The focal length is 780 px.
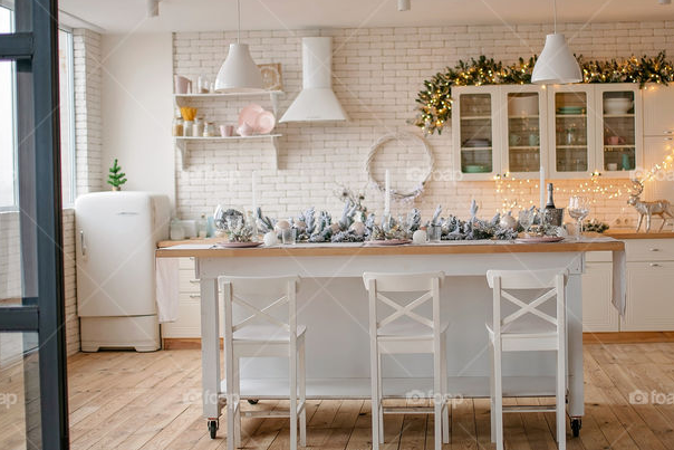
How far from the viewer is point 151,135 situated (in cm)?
757

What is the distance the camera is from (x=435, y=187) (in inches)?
288

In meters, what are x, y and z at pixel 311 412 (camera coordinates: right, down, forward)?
(-0.15, 1.17, 4.93)

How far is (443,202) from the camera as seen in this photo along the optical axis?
7.34 m

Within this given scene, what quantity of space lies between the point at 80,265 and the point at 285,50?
2658mm

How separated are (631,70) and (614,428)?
3760 millimetres

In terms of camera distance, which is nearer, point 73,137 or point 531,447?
point 531,447

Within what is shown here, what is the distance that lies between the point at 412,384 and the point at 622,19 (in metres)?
4.29

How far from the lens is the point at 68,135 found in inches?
289

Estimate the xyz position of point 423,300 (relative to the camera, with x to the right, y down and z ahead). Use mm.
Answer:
(435, 380, 3884)

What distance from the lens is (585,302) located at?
663 centimetres

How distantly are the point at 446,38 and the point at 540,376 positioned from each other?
384cm

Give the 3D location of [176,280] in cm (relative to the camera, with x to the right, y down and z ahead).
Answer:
(-126, 44, 635)

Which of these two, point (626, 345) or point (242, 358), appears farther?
point (626, 345)

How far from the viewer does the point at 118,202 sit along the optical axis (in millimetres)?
6804

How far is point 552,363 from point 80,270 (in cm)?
424

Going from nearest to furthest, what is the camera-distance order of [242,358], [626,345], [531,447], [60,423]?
[60,423], [531,447], [242,358], [626,345]

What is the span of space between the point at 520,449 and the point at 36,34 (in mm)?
3047

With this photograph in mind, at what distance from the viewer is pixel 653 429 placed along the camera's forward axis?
4.24m

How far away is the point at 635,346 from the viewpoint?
253 inches

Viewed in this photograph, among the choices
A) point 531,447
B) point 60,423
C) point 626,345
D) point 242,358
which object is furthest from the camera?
point 626,345

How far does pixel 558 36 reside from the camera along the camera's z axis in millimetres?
4899

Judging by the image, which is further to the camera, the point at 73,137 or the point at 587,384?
the point at 73,137
